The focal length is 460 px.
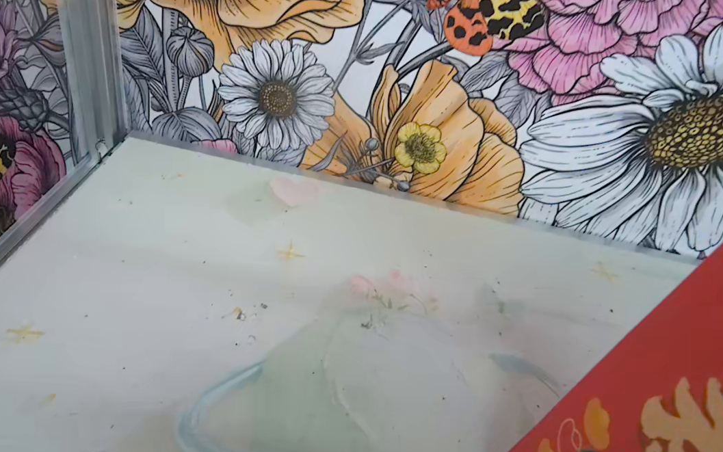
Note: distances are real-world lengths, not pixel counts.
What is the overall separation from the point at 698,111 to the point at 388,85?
12.51 inches

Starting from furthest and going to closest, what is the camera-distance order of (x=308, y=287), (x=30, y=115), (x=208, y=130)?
(x=208, y=130)
(x=30, y=115)
(x=308, y=287)

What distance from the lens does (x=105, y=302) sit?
0.327 metres

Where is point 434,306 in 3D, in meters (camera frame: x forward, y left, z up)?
(0.397, -0.060, -0.064)

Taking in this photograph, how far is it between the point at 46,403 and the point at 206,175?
0.252 metres

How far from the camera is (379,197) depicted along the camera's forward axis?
19.86 inches

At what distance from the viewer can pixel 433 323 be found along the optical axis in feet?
1.258

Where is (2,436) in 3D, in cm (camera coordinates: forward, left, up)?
(24.8, 19.8, -10.8)

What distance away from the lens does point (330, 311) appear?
36.7 cm

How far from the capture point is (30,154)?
427 millimetres

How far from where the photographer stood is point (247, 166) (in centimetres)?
49.5

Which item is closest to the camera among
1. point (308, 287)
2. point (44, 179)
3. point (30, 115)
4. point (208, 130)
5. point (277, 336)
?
point (277, 336)

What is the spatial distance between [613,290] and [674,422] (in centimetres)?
32.1

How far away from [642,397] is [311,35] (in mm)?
403

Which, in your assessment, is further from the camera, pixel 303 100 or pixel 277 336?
pixel 303 100

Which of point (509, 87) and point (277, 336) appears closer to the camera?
point (277, 336)

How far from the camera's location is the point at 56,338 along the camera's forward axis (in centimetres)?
29.8

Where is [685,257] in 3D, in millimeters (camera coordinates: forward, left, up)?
(576, -393, -35)

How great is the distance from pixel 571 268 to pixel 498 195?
4.56 inches

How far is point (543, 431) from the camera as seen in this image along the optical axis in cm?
24.6

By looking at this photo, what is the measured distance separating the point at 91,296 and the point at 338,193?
0.253 m

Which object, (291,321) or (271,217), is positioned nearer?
(291,321)

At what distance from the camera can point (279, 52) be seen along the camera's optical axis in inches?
18.76
